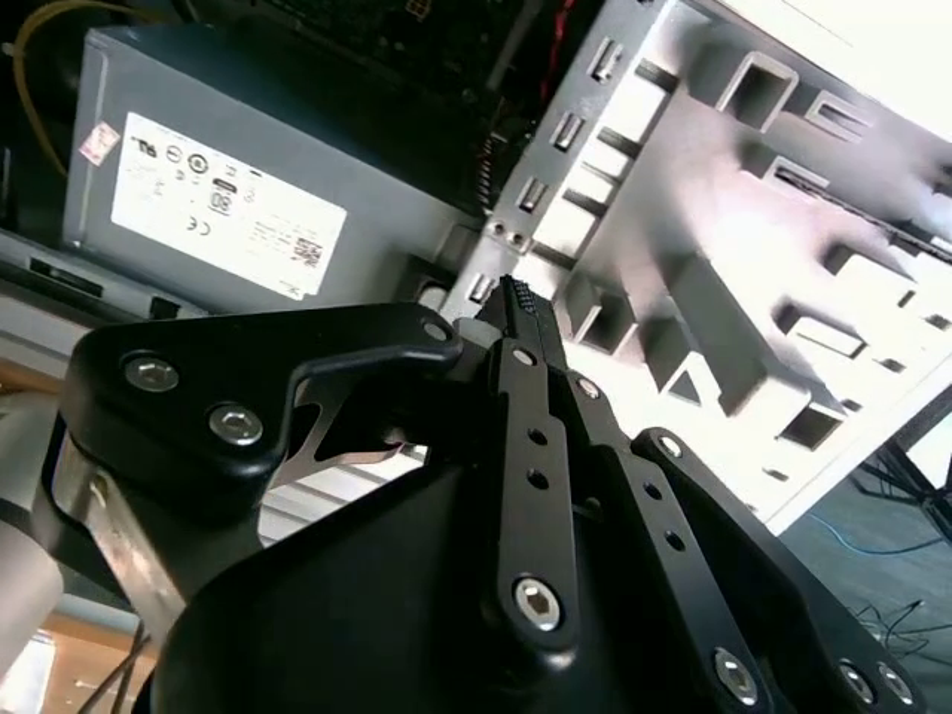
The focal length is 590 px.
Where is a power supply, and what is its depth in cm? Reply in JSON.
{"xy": [225, 179], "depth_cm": 20.5}
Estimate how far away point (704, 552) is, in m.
0.10
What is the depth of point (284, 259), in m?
0.22
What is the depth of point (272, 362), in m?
0.09
